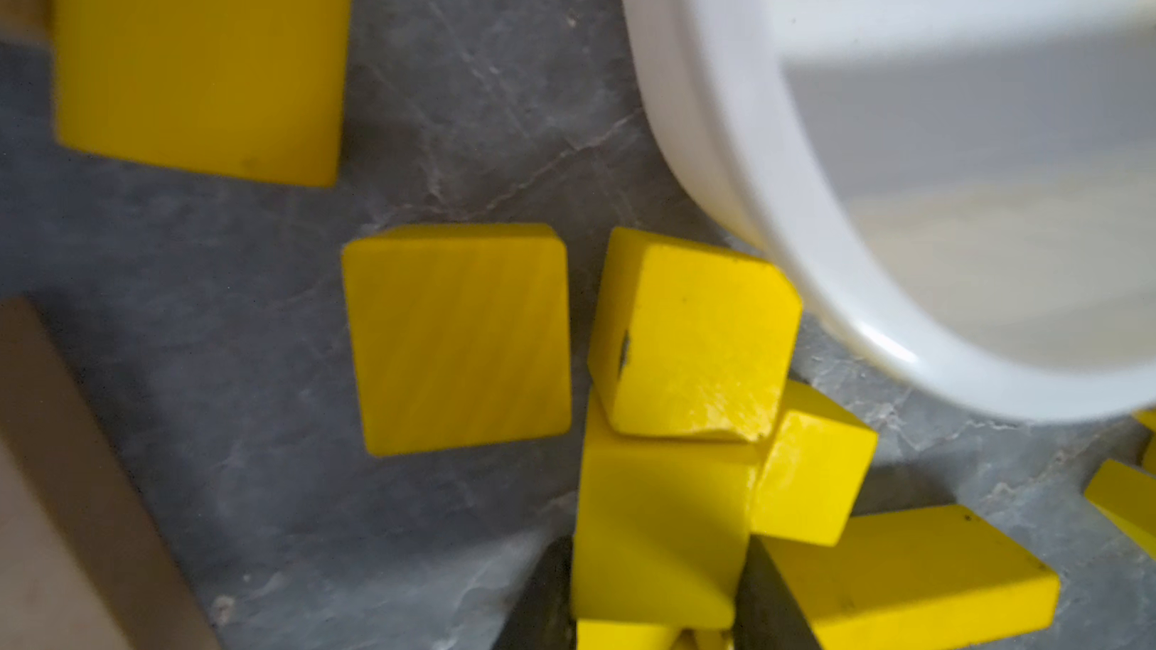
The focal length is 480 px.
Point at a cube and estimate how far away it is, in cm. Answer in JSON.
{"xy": [694, 336], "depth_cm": 7.9}
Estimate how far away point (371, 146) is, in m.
0.087
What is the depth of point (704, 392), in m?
0.082
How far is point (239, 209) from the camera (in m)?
0.084
